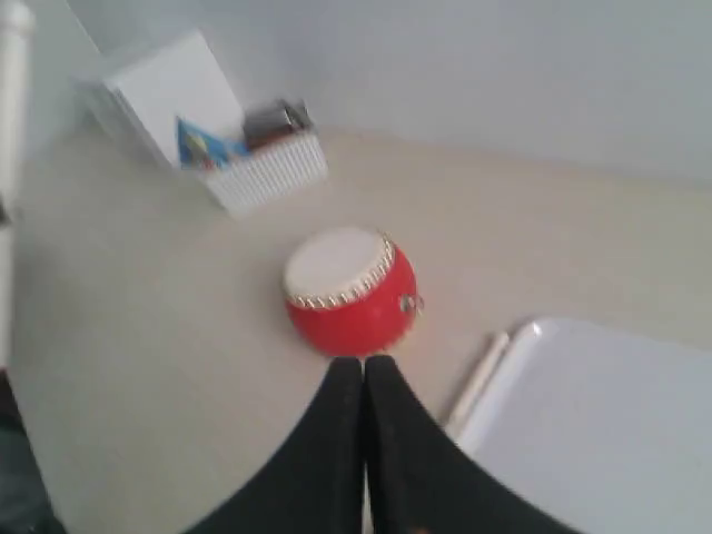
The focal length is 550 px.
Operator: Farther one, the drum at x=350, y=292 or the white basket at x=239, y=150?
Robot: The white basket is the farther one.
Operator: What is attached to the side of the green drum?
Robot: The drum is red, not green; a small metallic fitting is attached to its side.
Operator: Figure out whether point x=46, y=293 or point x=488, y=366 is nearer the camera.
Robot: Pretty sure it's point x=488, y=366.
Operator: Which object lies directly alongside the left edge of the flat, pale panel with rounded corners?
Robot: A thin, light-coloured stick lies next to the left edge of the panel.
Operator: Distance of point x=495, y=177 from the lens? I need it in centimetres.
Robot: About 74.4 cm from the camera.
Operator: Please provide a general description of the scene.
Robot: The photo shows a pale surface with a small red drum near the middle and a white basket holding a few items behind it. A light-coloured stick and a flat, pale panel are at the lower right. Dark gripper fingers extend into view from the bottom edge.
